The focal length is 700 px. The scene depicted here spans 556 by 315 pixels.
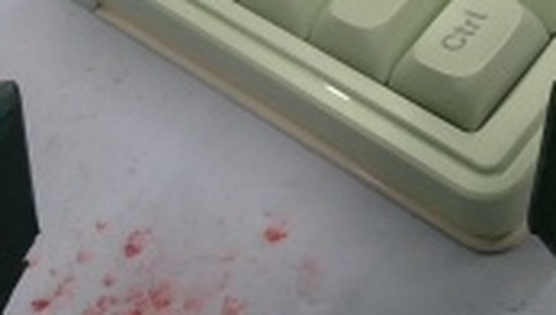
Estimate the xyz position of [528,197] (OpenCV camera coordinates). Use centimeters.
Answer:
(4.2, 0.7, 11.8)

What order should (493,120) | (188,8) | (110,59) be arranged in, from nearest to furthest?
(493,120)
(188,8)
(110,59)

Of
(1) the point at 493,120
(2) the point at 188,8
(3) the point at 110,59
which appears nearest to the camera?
(1) the point at 493,120

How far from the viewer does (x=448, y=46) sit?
118 millimetres

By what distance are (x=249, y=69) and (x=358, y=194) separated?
3.4cm

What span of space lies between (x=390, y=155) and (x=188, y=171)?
5.2cm

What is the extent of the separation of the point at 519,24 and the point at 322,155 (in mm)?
49

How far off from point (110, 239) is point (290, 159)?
0.044 m

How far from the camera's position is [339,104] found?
0.420 ft

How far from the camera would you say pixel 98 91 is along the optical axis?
0.177m

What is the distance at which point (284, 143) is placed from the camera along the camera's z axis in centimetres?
15.3

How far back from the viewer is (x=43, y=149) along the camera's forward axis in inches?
6.82

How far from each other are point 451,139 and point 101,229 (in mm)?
81

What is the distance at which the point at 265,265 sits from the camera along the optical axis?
0.461 ft

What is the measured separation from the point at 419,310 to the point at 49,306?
0.260ft

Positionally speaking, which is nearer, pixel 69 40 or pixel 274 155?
pixel 274 155

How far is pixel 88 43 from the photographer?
18.7cm

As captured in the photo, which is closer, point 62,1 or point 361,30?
point 361,30

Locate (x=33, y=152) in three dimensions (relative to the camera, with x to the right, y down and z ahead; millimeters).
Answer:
(-62, -1, 173)

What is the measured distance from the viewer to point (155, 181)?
0.158 m

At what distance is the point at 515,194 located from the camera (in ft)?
0.378

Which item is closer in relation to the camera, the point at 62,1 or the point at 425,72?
the point at 425,72

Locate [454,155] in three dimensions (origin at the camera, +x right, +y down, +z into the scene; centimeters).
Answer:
(2.9, 0.0, 11.7)
